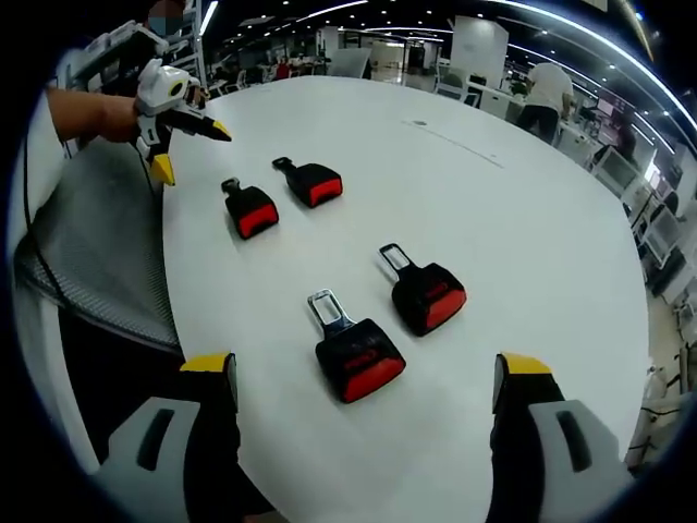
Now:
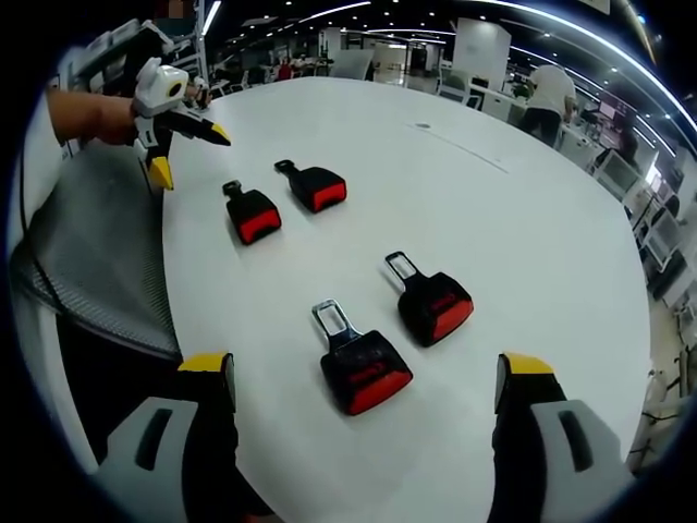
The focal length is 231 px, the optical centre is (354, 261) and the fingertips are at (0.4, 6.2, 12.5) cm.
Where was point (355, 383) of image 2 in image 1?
[349, 370]
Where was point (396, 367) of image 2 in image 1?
[389, 354]
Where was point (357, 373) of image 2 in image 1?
[351, 360]
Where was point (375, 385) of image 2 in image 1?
[368, 372]
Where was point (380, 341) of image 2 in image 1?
[373, 329]
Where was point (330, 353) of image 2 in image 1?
[325, 341]
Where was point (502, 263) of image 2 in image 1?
[497, 256]
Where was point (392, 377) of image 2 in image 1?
[385, 364]
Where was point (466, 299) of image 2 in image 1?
[459, 288]
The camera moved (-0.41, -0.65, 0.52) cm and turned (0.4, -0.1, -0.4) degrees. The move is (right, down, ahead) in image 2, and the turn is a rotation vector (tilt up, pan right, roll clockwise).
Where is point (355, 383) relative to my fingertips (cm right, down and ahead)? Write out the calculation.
In image 1: (349, 370)
Lens distortion: too large to triangulate
Estimated depth ≈ 13.5 cm
Right of the camera ≈ 0.1 cm
Down from the camera ≈ 7.9 cm
Offset = (right, down, depth) - fingertips = (0.1, 7.9, 13.5) - (0.4, 6.2, 12.5) = (-0.3, 1.7, 1.0) cm
Would the fingertips close on that exact spot? maybe
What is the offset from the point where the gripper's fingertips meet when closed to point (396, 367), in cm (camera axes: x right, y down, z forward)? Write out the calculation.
In image 1: (389, 354)
Lens distortion: too large to triangulate
Estimated depth ≈ 14.3 cm
Right of the camera ≈ 2.9 cm
Down from the camera ≈ 7.2 cm
Offset = (right, down, depth) - fingertips = (2.9, 7.2, 14.3) - (0.4, 6.2, 12.5) = (2.5, 1.0, 1.8) cm
Would the fingertips close on that exact spot? no
